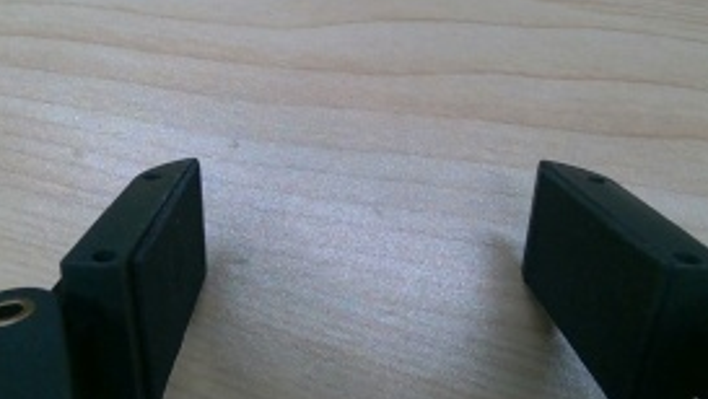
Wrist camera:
- At what distance from the camera does point 556,123 appear, in metres?
- 0.126 m.
- Less than 0.2 m between the lens and point 470,371? (yes/no)
- Yes.
- Point 426,198 — depth, in metres?
- 0.116 m.
- Compute the depth of point 229,9 in camera coordinates. I need it in metres.
- 0.137 m.
- Distance of point 621,351 from the lens, in metres?
- 0.073 m.
- the camera and point 517,257 less than 0.28 m apart? (yes/no)
- Yes.
- Work out how far point 475,389 is from the camera's viewpoint. I need it in metres.
- 0.100 m.
- How far would I have to move to get from point 426,198 to point 470,371 in a straight line, in metres?
- 0.034 m.
